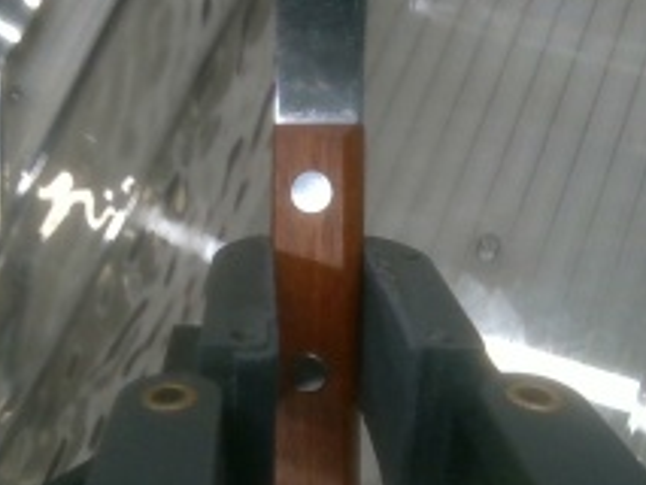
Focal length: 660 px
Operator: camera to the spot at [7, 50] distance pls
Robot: 249 mm
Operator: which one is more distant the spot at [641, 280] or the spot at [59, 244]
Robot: the spot at [641, 280]
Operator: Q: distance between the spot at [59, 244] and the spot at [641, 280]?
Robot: 168 mm
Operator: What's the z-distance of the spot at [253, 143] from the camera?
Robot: 226 mm
